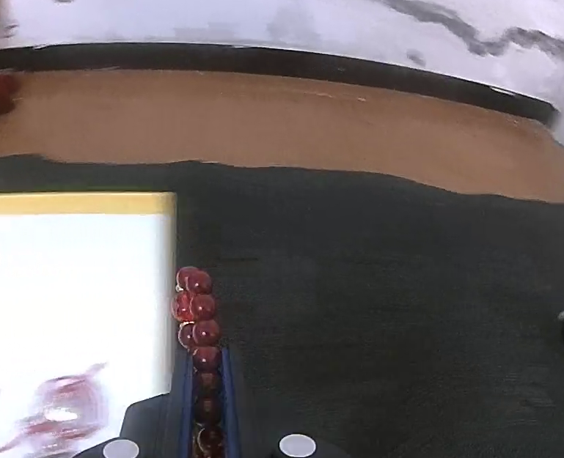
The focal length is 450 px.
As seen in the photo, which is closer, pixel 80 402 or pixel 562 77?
pixel 80 402

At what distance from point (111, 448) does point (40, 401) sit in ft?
0.745

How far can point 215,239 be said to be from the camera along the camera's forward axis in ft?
1.243

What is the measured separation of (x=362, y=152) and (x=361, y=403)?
1.093 meters

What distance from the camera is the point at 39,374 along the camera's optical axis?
26.0 centimetres

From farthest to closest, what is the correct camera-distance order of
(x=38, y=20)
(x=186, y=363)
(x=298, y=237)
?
(x=38, y=20) > (x=298, y=237) > (x=186, y=363)

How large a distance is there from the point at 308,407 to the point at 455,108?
1647mm

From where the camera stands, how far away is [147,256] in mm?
282

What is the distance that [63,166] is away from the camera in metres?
0.416

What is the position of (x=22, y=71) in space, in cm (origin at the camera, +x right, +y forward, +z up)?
(-92.1, 137.2, 59.7)

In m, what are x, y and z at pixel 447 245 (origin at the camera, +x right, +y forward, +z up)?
(0.166, 0.429, -0.014)

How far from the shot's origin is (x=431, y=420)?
29.6 centimetres

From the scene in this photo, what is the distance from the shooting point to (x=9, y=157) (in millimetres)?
416

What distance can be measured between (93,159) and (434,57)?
50.00 inches

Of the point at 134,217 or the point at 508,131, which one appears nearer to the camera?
the point at 134,217

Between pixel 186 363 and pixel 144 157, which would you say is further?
pixel 144 157

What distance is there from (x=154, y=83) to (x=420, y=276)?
1.266 m

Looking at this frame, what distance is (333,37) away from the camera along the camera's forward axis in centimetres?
148.3

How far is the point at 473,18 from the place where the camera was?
4.772 feet

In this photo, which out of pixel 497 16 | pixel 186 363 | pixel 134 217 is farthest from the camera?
pixel 497 16

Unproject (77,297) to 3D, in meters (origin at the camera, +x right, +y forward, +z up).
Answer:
(-0.151, 0.308, -0.051)

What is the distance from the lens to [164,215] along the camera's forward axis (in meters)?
0.248

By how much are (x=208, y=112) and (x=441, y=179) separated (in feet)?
2.415
